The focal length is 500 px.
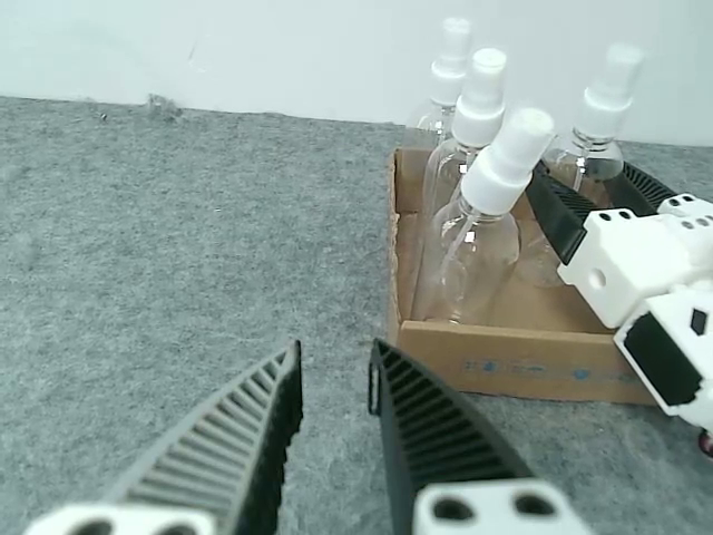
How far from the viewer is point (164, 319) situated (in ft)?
0.949

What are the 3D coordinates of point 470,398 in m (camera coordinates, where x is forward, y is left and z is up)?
(0.260, -0.060, -0.066)

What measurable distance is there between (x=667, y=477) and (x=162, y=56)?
0.455 meters

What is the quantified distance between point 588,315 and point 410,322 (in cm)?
13.6

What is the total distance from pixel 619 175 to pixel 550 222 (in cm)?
5.4

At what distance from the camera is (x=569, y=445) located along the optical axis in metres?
0.246

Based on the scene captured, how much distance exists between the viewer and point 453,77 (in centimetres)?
25.1

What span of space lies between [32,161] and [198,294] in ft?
0.664

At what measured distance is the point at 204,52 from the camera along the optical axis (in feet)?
1.373

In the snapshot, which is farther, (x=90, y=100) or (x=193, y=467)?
(x=90, y=100)

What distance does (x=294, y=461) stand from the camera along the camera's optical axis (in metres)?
0.234

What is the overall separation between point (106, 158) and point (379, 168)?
213 millimetres

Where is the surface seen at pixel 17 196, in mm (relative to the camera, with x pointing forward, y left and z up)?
(359, 241, 53)

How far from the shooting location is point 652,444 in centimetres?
24.8

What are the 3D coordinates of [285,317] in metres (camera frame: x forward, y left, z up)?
(0.292, 0.040, -0.027)

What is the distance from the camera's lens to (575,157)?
0.899 ft

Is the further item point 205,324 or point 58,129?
point 58,129

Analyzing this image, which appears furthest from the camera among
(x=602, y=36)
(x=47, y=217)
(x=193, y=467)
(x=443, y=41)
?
(x=602, y=36)

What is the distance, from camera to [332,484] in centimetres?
22.9

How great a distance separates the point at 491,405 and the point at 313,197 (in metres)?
0.192

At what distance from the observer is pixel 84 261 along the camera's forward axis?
318 mm

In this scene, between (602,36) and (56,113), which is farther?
(56,113)

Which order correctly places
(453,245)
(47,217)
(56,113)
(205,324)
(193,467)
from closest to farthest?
(193,467), (453,245), (205,324), (47,217), (56,113)
